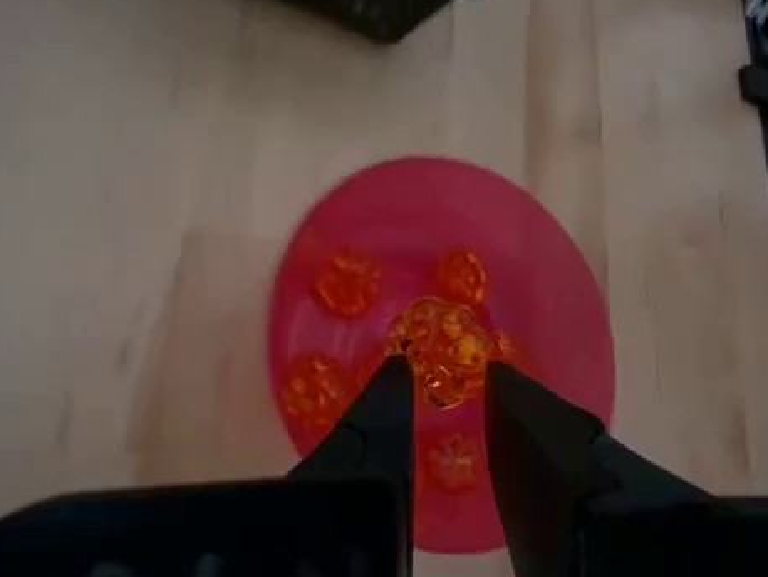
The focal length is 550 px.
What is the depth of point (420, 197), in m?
0.213
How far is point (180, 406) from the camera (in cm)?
16.2
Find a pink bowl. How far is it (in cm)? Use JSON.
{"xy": [420, 207], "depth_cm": 21.1}
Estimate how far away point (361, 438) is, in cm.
7.2
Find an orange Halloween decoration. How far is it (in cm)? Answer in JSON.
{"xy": [349, 275], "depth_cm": 19.2}
